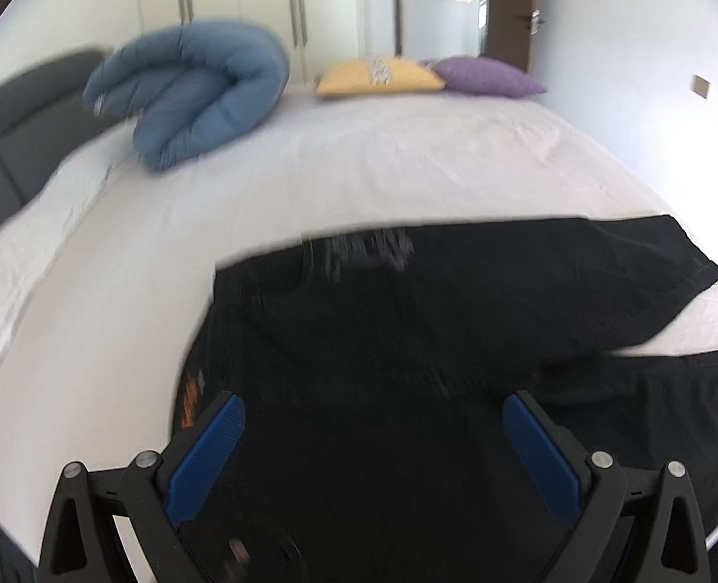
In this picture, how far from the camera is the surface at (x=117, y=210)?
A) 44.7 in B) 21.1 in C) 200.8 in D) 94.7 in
B)
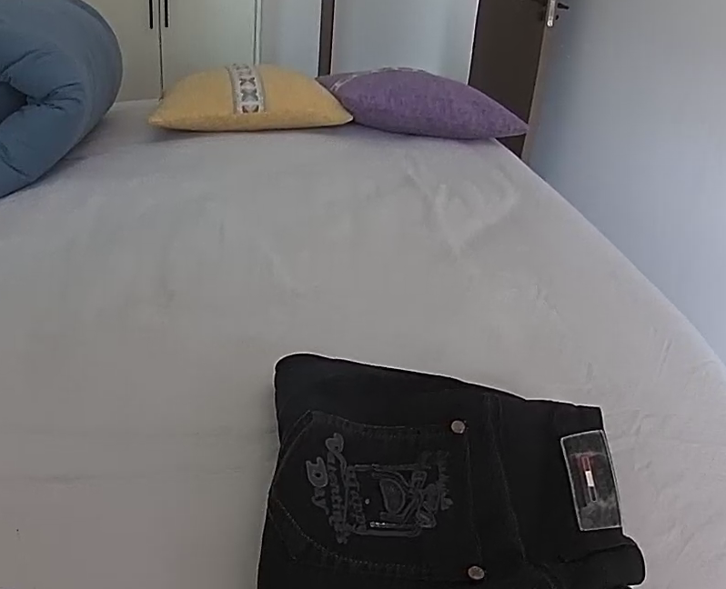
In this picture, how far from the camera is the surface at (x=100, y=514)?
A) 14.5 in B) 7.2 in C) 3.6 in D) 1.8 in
A)
